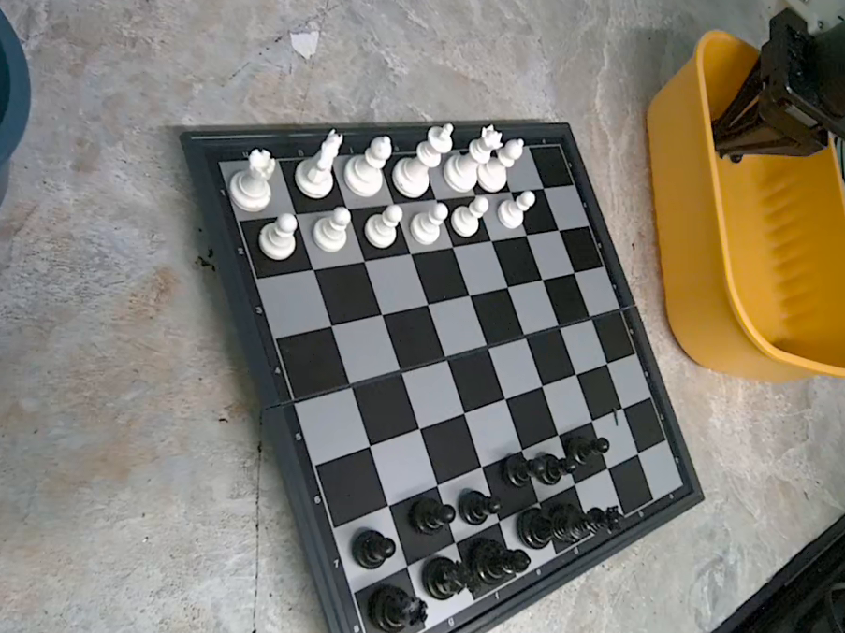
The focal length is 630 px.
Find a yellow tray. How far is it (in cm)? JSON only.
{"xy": [753, 221], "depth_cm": 54.8}
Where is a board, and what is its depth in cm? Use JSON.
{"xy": [442, 357], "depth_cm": 32.7}
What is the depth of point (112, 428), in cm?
26.1
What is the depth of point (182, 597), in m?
0.259
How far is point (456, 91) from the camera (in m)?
0.411
